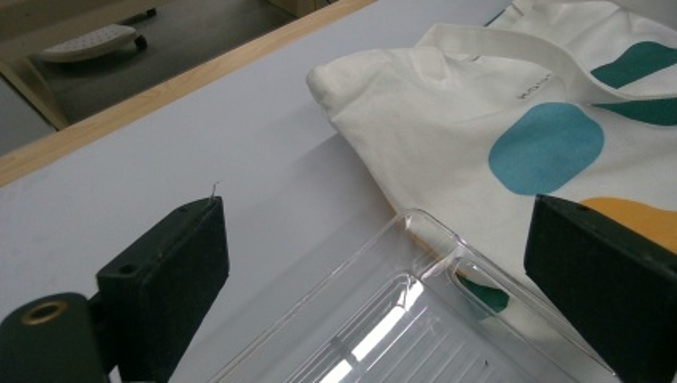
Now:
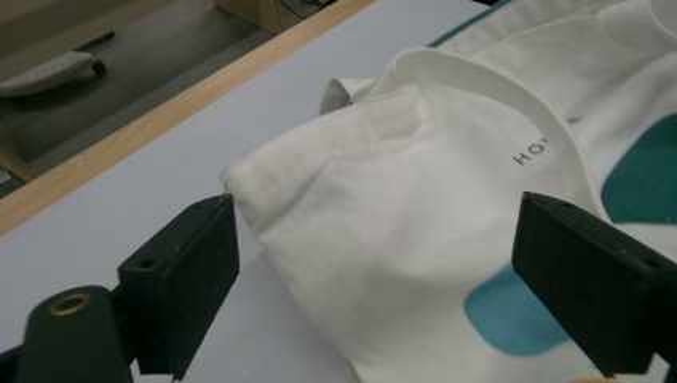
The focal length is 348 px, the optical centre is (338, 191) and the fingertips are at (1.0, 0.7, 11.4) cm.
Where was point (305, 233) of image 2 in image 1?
[371, 107]
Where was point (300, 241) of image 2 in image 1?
[367, 113]
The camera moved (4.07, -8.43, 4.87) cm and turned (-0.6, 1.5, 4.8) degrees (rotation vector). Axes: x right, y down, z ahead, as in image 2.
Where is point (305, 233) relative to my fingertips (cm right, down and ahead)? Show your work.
In image 1: (371, 107)
Lens distortion: small
With the camera's turn undone = (371, 107) rotated by (0.6, -1.5, -4.8) degrees = (355, 101)
Disparity in y = 101 − 233 = -132 px
Pixels from centre = 101 − 191 = -90 px
Depth = (focal length × move down − pixels from centre × move ahead) / disparity = (348 × (-8.43) − (-90) × 4.87) / (-132) = (-2933.64 − (-438.3)) / (-132) = -2495.34 / (-132) = 18.9 cm
Right of the camera = (x − centre x) × depth / focal length = (305 − 338) × 18.9 / 348 = -1.8 cm
Down from the camera = (y − centre y) × depth / focal length = (233 − 191) × 18.9 / 348 = 2.3 cm
From the fingertips = (right, down, depth) − fingertips = (-1.8, 2.3, 18.9) − (1.0, 0.7, 11.4) = (-2.8, 1.6, 7.5) cm
Is that point where the fingertips would close? no
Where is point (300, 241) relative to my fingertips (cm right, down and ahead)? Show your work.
In image 1: (367, 113)
Lens distortion: small
With the camera's turn undone = (367, 113) rotated by (0.6, -1.5, -4.8) degrees = (351, 108)
Disparity in y = 108 − 241 = -133 px
Pixels from centre = 108 − 191 = -83 px
Depth = (focal length × move down − pixels from centre × move ahead) / disparity = (348 × (-8.43) − (-83) × 4.87) / (-133) = (-2933.64 − (-404.21)) / (-133) = -2529.43 / (-133) = 19.0 cm
Right of the camera = (x − centre x) × depth / focal length = (300 − 338) × 19.0 / 348 = -2.1 cm
Down from the camera = (y − centre y) × depth / focal length = (241 − 191) × 19.0 / 348 = 2.7 cm
From the fingertips = (right, down, depth) − fingertips = (-2.1, 2.7, 19.0) − (1.0, 0.7, 11.4) = (-3.1, 2.0, 7.6) cm
Is that point where the fingertips would close? no
